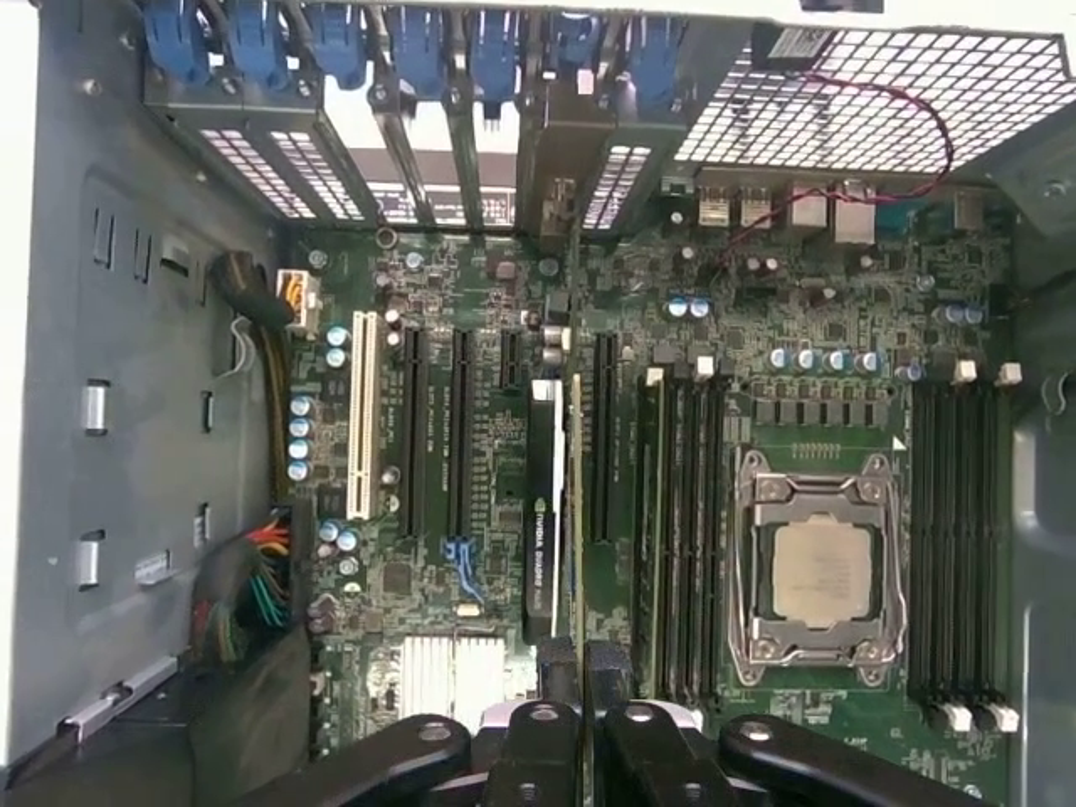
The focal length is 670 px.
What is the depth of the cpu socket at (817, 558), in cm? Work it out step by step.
True size ≈ 8.2 cm
Endpoints: (817, 476), (817, 664)
Size in pixels = 664 − 476 = 188 px
Depth = focal length × true size ÷ size in pixels = 670 × 8.2 ÷ 188 = 29.2 cm
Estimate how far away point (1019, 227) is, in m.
0.30
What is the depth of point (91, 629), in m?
0.17
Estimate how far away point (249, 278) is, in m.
0.23
